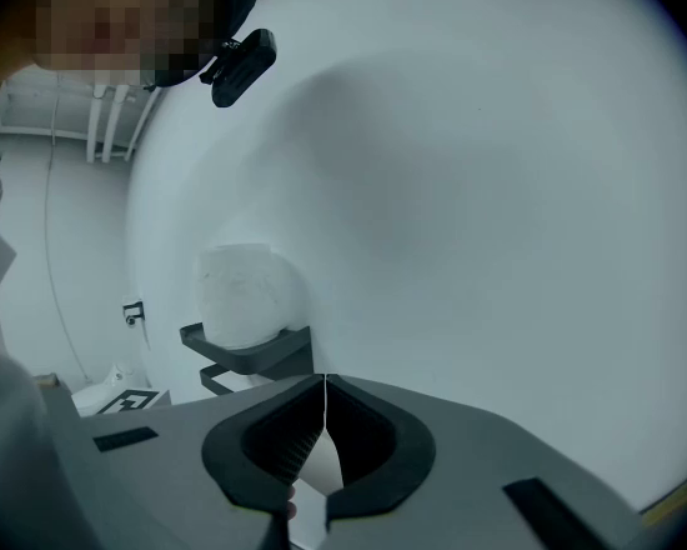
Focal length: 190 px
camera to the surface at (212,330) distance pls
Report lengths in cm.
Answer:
17.2 centimeters.
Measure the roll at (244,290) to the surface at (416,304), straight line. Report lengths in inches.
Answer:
6.7 inches.
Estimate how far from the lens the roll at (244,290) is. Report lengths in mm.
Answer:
179 millimeters.
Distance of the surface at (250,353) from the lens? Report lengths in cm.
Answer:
15.8 centimeters.
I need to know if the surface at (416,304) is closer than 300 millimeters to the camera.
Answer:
Yes.
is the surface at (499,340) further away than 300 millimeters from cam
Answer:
No.
